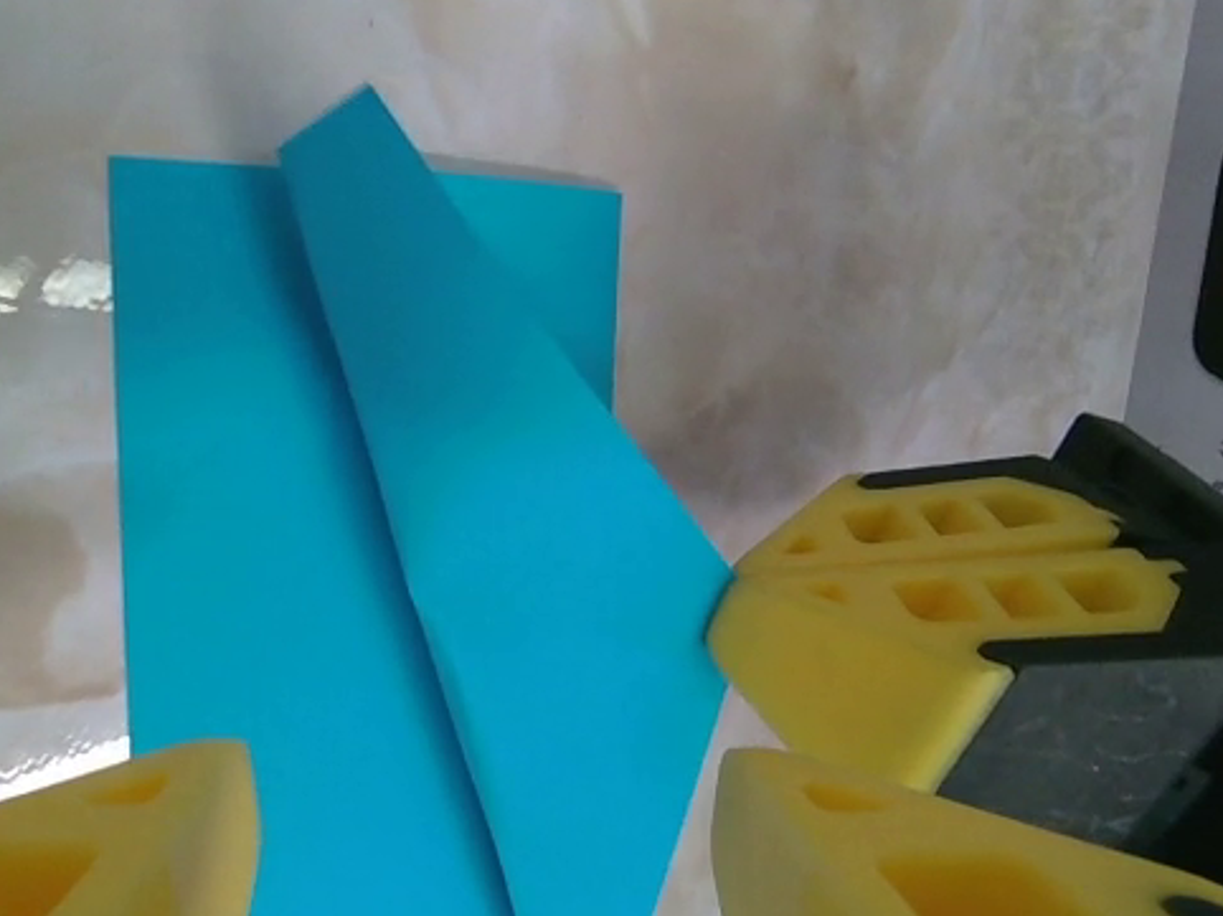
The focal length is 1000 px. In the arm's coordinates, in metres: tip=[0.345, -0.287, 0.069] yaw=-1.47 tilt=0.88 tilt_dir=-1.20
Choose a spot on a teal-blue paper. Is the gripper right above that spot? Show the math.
Teal-blue paper: pixel (564, 582)
Going straight down, the gripper lands at: (184, 635)
Error right in the picture ≈ 0.043 m
Error up in the picture ≈ 0.001 m
Picture right, in the arm's axes = (cos(yaw), sin(yaw)) = (cos(-1.47), sin(-1.47)) = (0.101, -0.995)
Picture up, in the arm's axes = (-sin(yaw), cos(yaw)) = (0.995, 0.101)
Move = error right * picture right + error up * picture up = 0.043 * (0.101, -0.995) + 0.001 * (0.995, 0.101) = (0.005, -0.043) m
Target = tip + move = (0.345, -0.287) + (0.005, -0.043) = (0.350, -0.330) m
Distance to move = sqrt(0.005^2 + (-0.043)^2) = 0.043 m
Lined up (within 0.02 m)? 0.043 >= 0.02, so no
